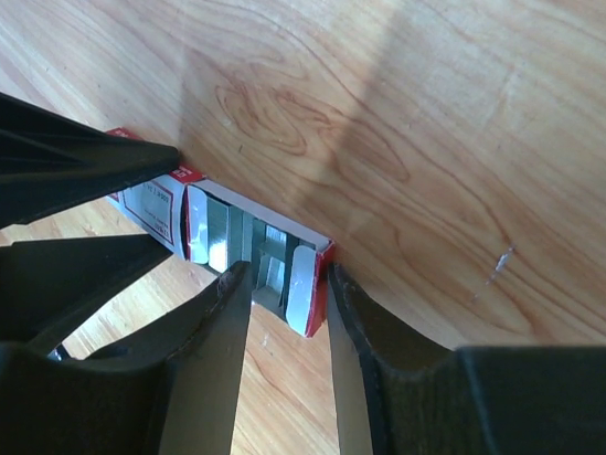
Query: how far away is the spot at [507, 430] from the camera in this shot
(Unit: inches)
Result: 1.2 in.
Query: Work out how far the spot at [455, 308] is from the camera's viewpoint. (Unit: inches)
Result: 4.9 in.
Query: Give me the direct distance from the spot at [369, 65] to the spot at [507, 430]. (Unit: inches)
Result: 4.1 in.
